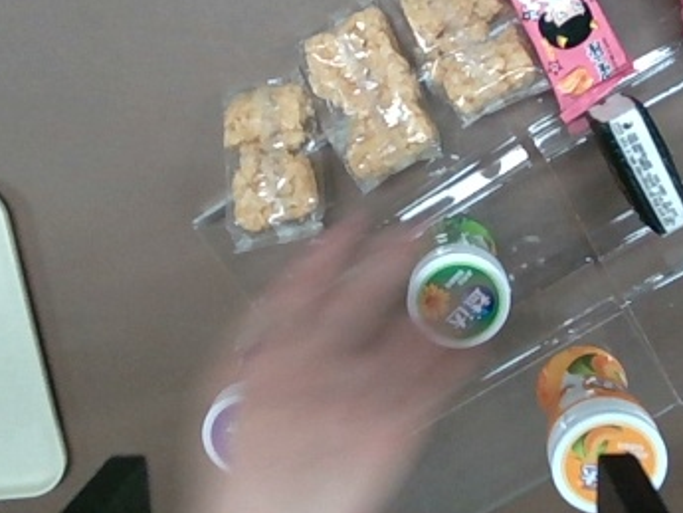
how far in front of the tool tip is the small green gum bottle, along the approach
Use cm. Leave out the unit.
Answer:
25.0
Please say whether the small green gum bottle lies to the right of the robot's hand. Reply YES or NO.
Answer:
YES.
